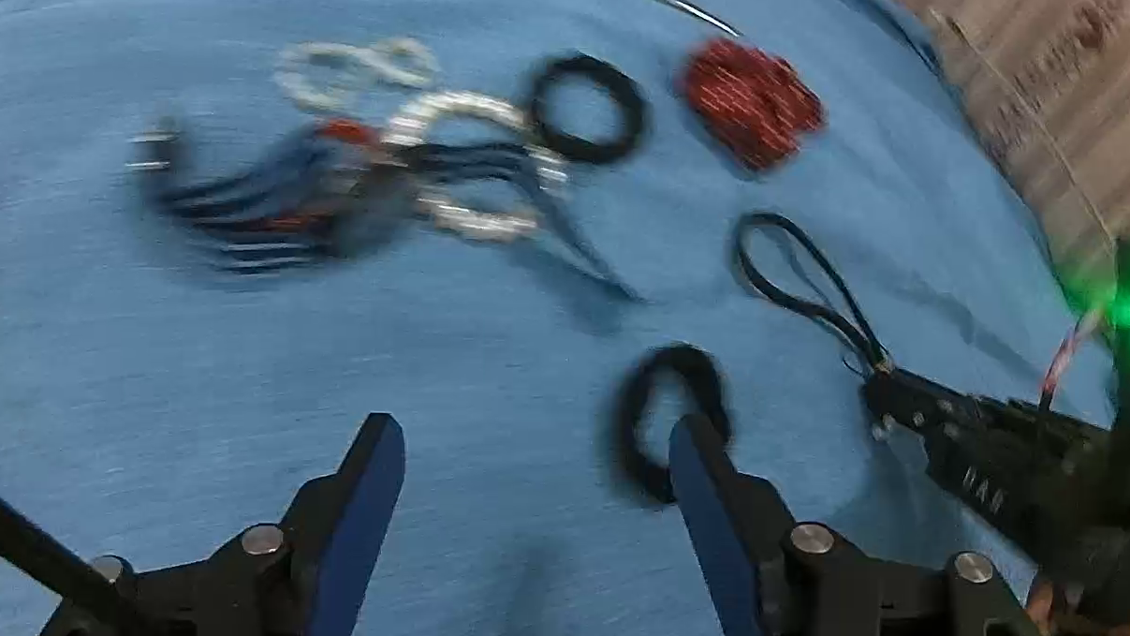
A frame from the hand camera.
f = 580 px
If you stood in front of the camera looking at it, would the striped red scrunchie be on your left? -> Yes
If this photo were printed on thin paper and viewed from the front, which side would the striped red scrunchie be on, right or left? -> Right
